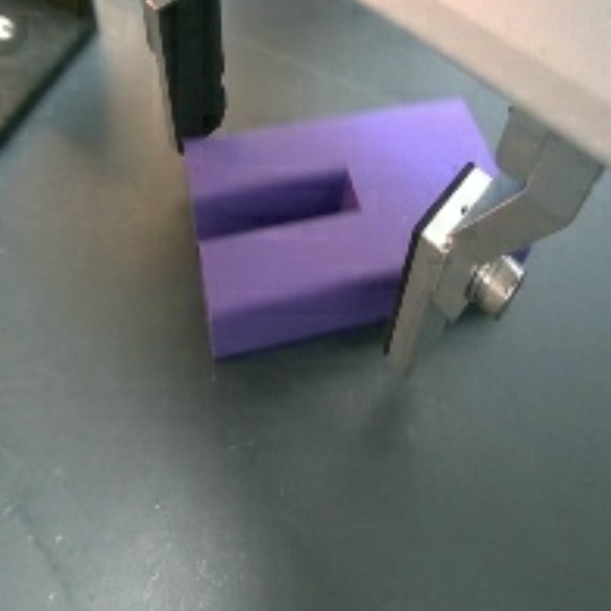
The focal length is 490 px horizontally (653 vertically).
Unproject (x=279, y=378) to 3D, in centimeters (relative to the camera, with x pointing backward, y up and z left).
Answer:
(-14.6, -1.7, 0.8)

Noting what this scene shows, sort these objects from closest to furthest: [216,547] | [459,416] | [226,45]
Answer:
[216,547], [459,416], [226,45]

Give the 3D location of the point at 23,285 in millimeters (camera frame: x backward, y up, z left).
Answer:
(-149, 5, 90)

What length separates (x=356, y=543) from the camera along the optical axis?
0.421 ft

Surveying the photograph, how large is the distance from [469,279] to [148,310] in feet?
0.310

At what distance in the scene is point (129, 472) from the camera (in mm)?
129

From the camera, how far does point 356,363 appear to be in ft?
0.497

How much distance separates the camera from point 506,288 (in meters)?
0.117

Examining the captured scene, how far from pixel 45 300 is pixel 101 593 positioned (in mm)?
71

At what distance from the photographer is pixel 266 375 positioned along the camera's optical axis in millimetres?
146

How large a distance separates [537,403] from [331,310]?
6.7 cm

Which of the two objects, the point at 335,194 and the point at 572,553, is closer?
the point at 572,553

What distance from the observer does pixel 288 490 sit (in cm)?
13.2

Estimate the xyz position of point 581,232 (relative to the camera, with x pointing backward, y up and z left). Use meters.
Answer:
(-0.186, 0.020, -0.101)

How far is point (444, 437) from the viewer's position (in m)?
0.144

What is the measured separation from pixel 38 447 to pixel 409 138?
13.6 cm

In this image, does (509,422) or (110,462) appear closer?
(110,462)

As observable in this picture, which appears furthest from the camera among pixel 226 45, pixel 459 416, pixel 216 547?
pixel 226 45

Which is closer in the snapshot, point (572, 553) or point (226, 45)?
point (572, 553)

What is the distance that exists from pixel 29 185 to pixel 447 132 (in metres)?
0.147

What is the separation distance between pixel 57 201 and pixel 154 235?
0.037 meters

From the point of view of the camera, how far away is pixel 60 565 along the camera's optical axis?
0.116m

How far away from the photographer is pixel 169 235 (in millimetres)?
164
